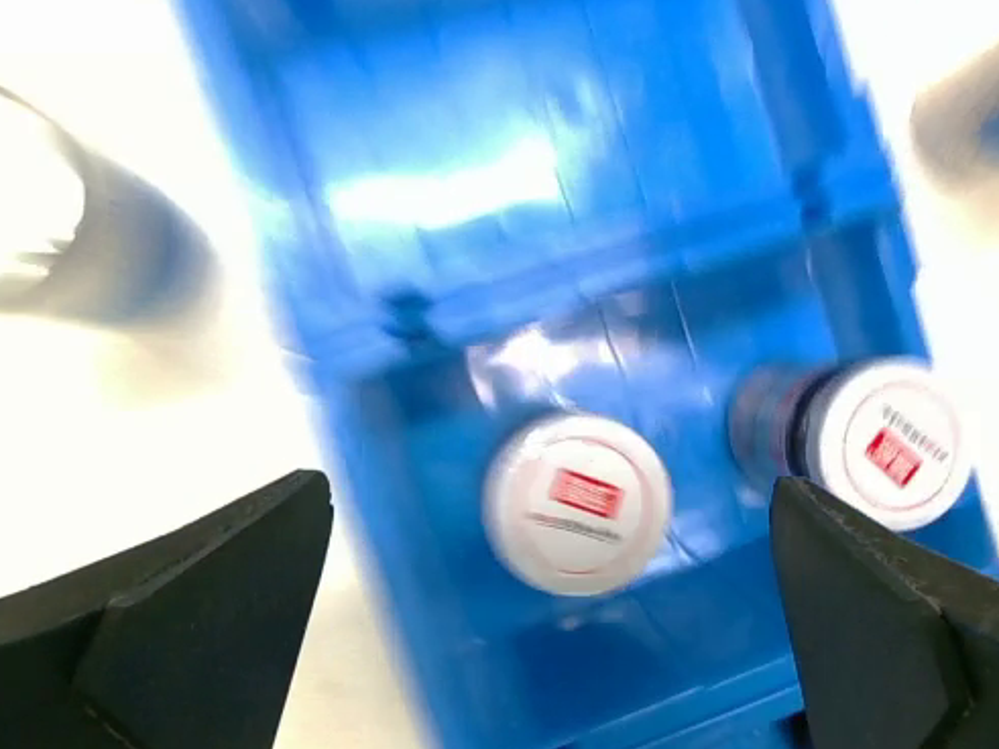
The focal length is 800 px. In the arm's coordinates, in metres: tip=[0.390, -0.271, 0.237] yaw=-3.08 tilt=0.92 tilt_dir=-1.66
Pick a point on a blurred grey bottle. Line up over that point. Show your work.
Blurred grey bottle: pixel (62, 243)
Where the gripper would land: (474, 449)
Error right in the picture ≈ -0.113 m
Error up in the picture ≈ 0.056 m
Picture right, in the arm's axes = (cos(yaw), sin(yaw)) = (cos(-3.08), sin(-3.08)) = (-0.998, -0.062)
Picture up, in the arm's axes = (-sin(yaw), cos(yaw)) = (0.062, -0.998)
Move = error right * picture right + error up * picture up = -0.113 * (-0.998, -0.062) + 0.056 * (0.062, -0.998) = (0.116, -0.049) m
New position = tip + move = (0.390, -0.271) + (0.116, -0.049) = (0.506, -0.320) m
Distance to move = sqrt(0.116^2 + (-0.049)^2) = 0.126 m
Lined up before the move (within 0.02 m)? 0.126 >= 0.02, so no
